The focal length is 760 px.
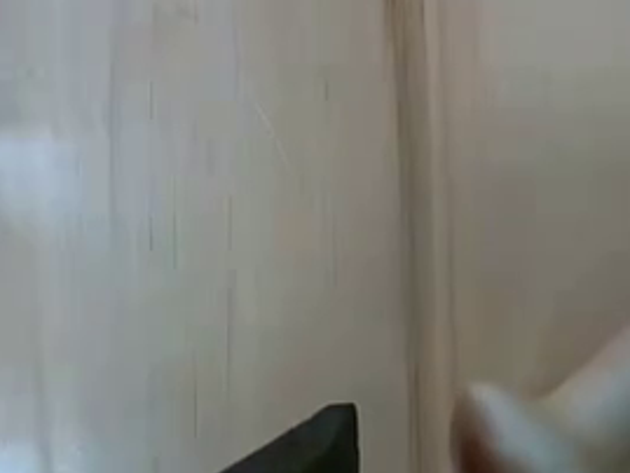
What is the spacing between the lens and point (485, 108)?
0.383 ft

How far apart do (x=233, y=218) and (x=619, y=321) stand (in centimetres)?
6.9

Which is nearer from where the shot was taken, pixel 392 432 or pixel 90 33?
pixel 392 432

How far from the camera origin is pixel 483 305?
0.386 ft

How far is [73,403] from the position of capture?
0.517 feet

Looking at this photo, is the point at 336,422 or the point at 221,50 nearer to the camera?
the point at 336,422

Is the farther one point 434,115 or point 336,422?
point 434,115

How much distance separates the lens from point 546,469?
90 millimetres

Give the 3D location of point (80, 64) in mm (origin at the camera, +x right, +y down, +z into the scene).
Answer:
(-41, -31, 153)

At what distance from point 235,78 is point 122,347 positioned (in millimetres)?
55

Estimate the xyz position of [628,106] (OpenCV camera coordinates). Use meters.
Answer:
(0.046, -0.019, 0.106)

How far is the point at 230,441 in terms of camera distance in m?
0.141

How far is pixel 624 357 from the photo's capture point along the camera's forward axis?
0.103 meters

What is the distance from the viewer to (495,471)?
0.091 metres

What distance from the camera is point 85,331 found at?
155 millimetres

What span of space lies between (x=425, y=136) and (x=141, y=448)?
8.1cm

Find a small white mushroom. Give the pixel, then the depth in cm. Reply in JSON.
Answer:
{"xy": [549, 460], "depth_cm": 9.0}

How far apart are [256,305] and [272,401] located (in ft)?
0.056
